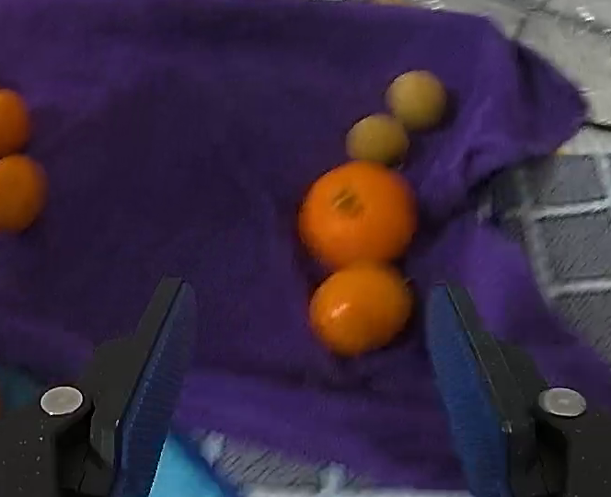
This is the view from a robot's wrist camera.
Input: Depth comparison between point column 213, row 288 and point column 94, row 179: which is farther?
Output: Point column 94, row 179
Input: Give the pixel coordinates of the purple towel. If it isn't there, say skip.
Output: column 190, row 111
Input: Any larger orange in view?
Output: Yep
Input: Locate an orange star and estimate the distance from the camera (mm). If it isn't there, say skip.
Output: skip
